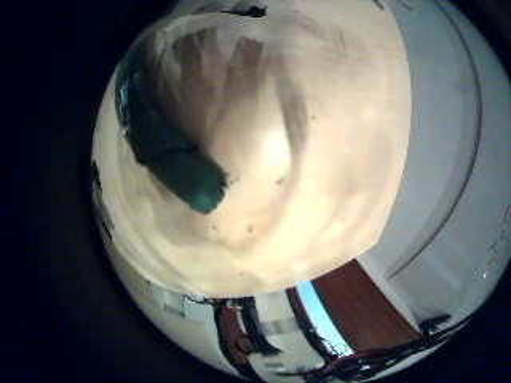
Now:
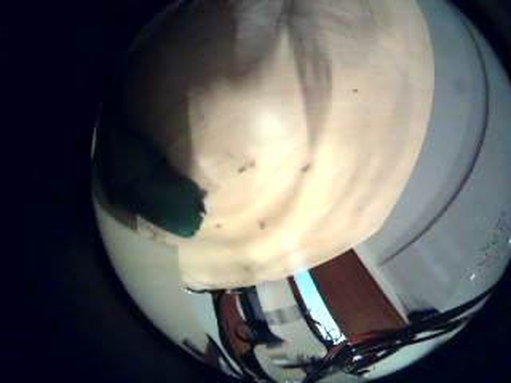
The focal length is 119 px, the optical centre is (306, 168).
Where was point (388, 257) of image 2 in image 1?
[398, 269]
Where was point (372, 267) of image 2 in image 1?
[379, 279]
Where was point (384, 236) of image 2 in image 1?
[391, 249]
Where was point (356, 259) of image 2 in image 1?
[365, 274]
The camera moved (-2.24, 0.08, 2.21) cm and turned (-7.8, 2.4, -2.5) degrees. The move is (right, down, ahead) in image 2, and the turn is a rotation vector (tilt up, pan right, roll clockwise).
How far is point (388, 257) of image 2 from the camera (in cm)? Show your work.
Same point in image 1: (398, 269)
Lens distortion: too large to triangulate
Estimated depth ≈ 79.6 cm
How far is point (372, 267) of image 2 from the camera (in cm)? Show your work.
Same point in image 1: (379, 279)
Lens distortion: too large to triangulate
Estimated depth ≈ 95.9 cm
